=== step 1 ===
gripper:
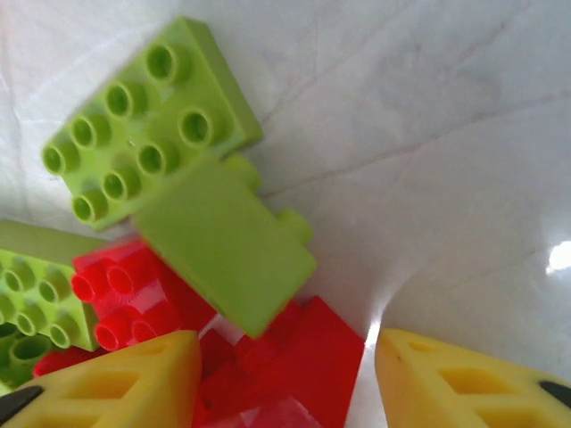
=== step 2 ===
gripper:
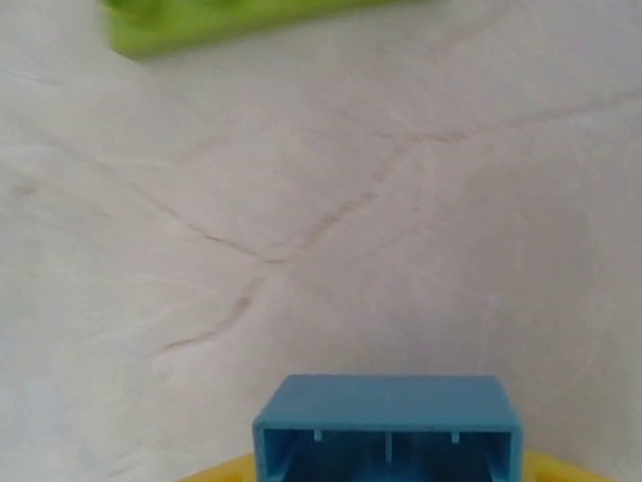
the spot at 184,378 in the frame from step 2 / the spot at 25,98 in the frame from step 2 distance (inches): 2.6
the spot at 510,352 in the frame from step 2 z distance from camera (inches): 4.2
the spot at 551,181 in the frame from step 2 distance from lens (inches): 4.1
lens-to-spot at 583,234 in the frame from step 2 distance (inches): 4.0
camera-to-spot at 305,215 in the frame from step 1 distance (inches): 3.6
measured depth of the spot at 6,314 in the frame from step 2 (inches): 5.4
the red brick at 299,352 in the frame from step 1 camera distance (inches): 3.2
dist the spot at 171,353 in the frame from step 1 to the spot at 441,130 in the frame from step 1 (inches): 2.9
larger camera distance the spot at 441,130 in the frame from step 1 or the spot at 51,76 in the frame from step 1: spot at 51,76 in the frame from step 1
